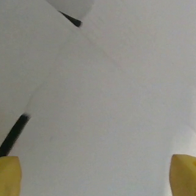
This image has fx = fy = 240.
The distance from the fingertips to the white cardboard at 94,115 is 74 mm.
